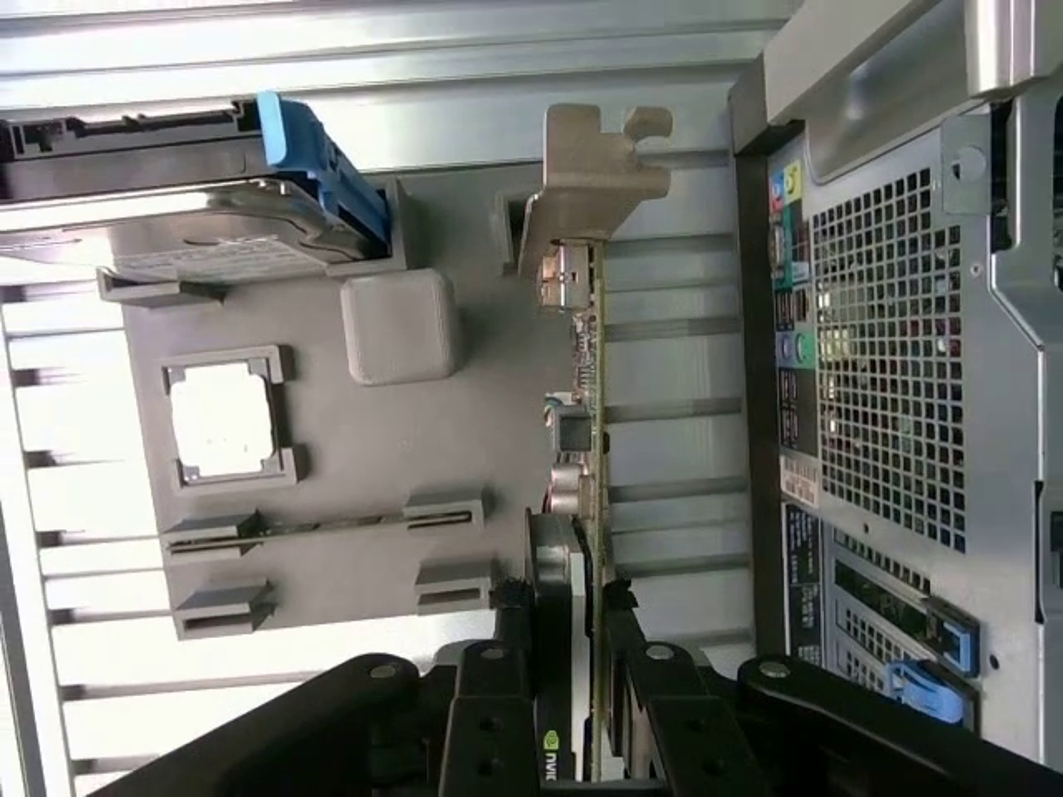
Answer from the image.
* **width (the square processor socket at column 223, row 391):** 4.7 centimeters
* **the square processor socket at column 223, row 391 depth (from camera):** 29.4 centimeters
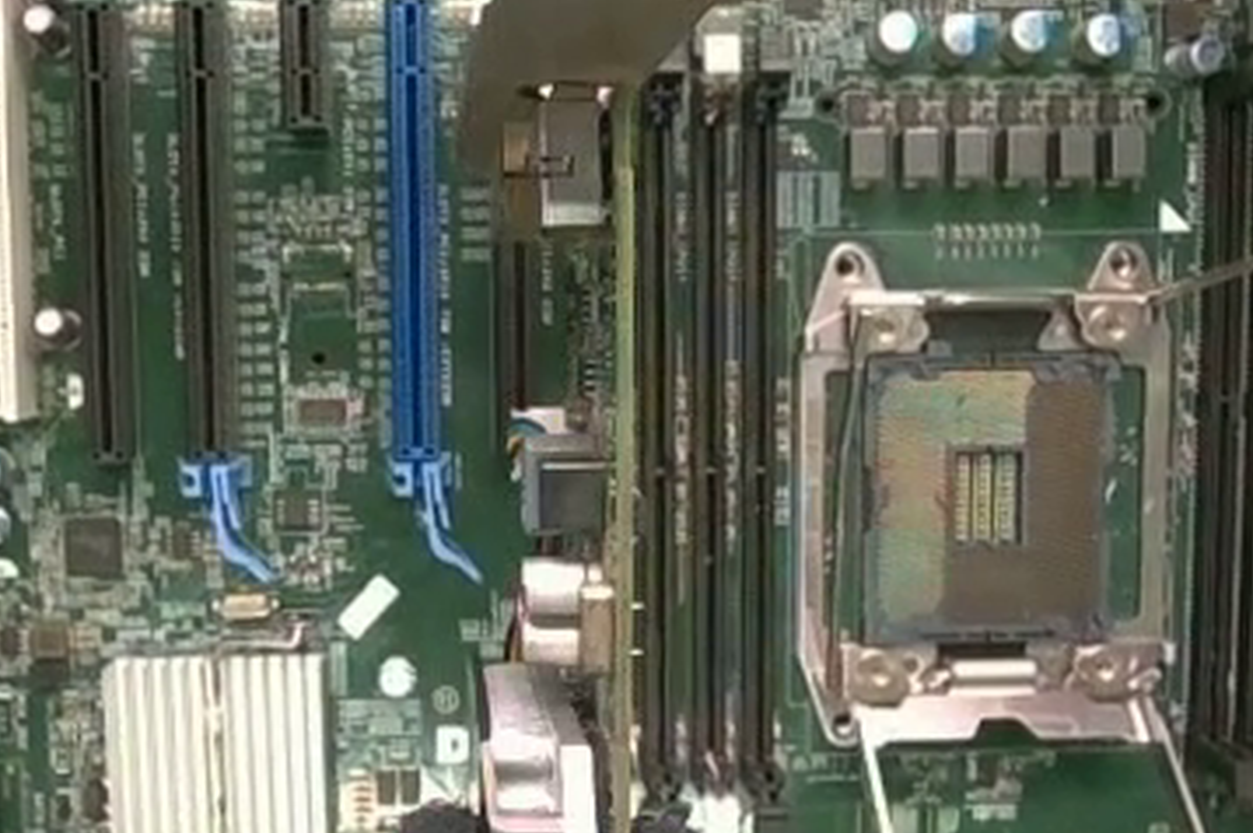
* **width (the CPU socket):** 7.6 centimeters
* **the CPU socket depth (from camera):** 27.9 centimeters
